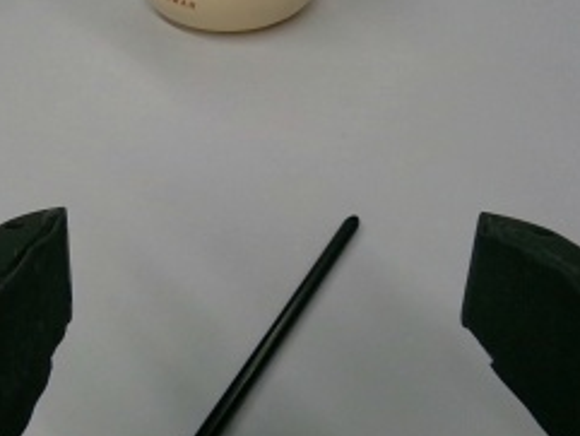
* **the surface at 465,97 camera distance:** 0.253m
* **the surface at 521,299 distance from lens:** 0.089m
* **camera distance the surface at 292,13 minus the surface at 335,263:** 0.088m
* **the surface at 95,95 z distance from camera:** 0.242m
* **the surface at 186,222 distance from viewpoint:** 0.198m
